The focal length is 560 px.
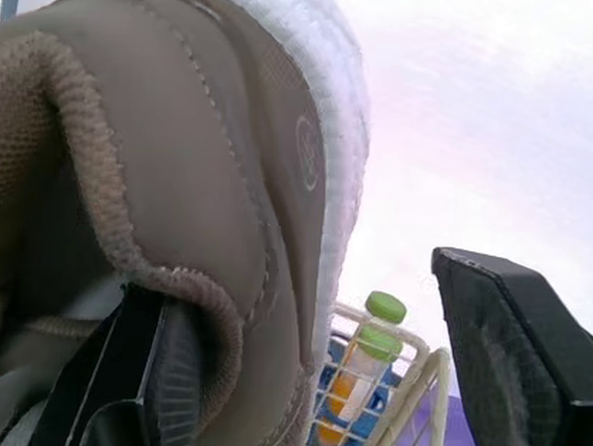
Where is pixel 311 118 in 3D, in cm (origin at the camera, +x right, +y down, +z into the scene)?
(0.3, -2.2, 11.8)

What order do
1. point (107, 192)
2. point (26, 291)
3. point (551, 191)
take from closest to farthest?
point (107, 192) → point (26, 291) → point (551, 191)

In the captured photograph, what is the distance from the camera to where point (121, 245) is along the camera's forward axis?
68mm

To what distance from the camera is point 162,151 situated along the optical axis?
0.071 meters

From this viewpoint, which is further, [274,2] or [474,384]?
[274,2]

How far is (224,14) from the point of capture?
0.107 metres

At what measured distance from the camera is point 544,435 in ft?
0.214

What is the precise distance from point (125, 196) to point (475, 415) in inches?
2.32

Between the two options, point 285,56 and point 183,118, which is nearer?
point 183,118

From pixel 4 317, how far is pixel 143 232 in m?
0.040

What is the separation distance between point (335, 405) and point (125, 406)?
383 mm

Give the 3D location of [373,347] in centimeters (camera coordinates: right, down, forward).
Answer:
(5.7, 9.3, 41.3)

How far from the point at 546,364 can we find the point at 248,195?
0.047 meters

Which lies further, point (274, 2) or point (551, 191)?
point (551, 191)

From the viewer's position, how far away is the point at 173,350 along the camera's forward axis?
0.225 feet

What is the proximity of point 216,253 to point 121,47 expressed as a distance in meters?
0.030

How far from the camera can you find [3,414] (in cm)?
7.7

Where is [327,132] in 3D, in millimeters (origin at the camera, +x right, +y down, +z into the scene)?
(6, -20, 123)

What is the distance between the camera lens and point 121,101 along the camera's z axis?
0.068 meters

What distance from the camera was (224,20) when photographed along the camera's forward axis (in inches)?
4.15

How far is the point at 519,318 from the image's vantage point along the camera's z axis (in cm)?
7.3

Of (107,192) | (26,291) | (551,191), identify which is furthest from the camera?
(551,191)
